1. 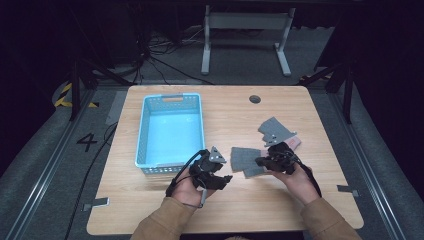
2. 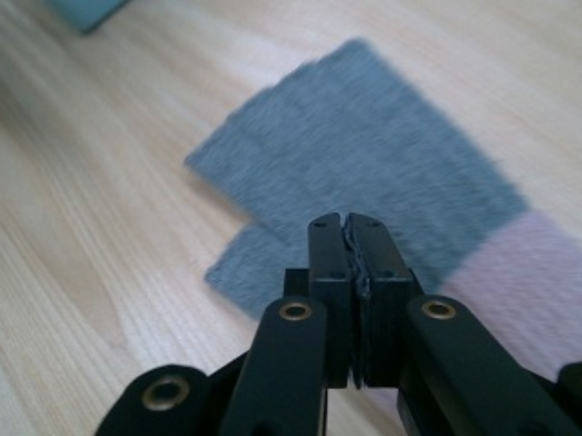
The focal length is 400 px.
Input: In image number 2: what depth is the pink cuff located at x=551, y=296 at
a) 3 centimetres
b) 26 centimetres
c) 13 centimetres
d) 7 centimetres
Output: c)
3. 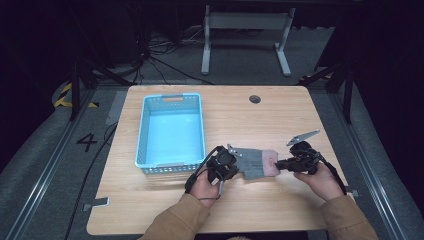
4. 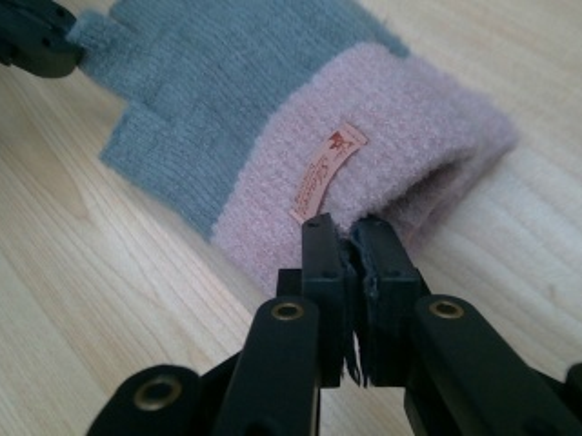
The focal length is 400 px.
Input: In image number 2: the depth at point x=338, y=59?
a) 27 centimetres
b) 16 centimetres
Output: b)
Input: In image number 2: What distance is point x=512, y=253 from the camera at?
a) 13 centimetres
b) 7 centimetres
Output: a)
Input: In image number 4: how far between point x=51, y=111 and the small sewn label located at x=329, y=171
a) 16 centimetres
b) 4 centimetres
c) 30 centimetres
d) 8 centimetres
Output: a)
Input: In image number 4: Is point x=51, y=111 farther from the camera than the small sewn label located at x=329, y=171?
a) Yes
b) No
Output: a)
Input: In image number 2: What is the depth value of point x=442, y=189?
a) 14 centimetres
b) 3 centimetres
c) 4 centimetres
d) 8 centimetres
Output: a)
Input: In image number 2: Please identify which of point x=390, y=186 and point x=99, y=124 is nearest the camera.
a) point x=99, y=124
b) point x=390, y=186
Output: b)
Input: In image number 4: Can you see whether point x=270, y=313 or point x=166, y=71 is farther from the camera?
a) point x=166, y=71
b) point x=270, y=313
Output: a)
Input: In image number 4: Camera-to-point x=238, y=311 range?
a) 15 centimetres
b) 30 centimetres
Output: a)
